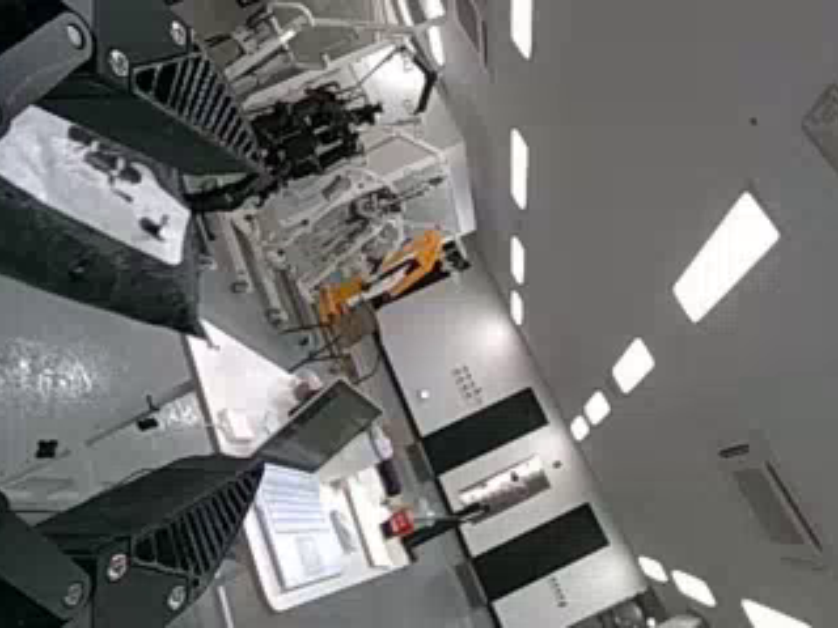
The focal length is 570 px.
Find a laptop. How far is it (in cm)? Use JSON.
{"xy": [333, 417], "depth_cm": 122.0}
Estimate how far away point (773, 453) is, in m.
3.473
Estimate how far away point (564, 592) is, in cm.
797.4
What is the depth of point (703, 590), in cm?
613.3
